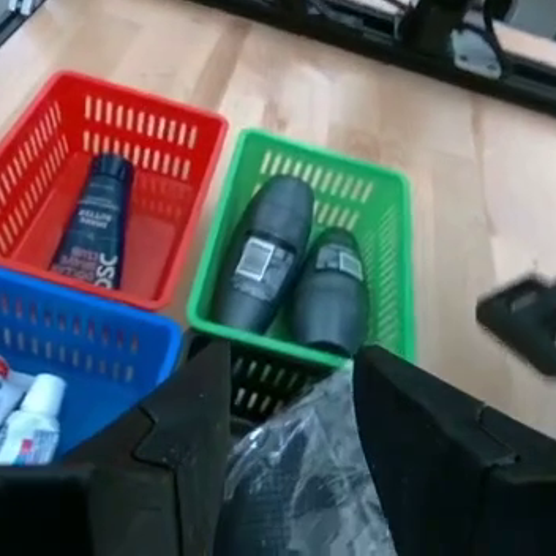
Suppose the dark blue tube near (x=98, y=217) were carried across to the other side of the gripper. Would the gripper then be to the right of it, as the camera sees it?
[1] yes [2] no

[2] no

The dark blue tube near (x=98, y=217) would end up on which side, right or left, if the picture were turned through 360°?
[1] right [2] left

[2] left

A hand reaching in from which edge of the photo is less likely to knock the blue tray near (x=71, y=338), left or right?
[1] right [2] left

[1] right

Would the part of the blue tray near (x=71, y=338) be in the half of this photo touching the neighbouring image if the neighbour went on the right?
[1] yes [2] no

[2] no

